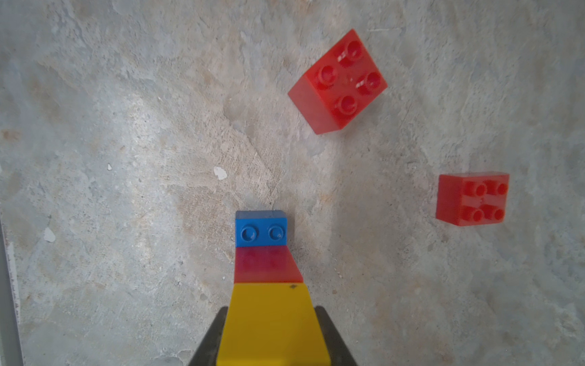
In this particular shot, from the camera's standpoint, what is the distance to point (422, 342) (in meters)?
0.185

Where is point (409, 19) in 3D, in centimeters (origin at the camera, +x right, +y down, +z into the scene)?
(6.8, -8.9, 14.3)

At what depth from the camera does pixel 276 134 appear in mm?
137

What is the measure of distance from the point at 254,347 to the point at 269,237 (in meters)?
0.066

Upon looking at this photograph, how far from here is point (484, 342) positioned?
0.198 m

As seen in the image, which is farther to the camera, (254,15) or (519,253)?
(519,253)

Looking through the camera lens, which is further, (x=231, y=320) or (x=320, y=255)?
(x=320, y=255)

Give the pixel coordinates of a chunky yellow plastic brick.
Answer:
(273, 326)

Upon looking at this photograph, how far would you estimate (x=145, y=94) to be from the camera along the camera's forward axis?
119mm

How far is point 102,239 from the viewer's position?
125 millimetres

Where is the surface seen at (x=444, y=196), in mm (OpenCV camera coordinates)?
(100, 9, 162)

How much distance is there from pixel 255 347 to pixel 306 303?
0.085 ft

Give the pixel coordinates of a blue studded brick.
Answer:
[261,233]

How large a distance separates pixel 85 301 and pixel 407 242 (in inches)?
8.42

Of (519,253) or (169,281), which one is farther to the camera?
(519,253)

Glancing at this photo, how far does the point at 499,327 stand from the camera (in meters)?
0.198

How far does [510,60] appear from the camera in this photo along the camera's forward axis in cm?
16.1

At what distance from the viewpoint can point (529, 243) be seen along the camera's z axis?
0.189 metres

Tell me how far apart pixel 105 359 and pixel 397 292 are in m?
0.204

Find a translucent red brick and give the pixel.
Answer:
(268,265)
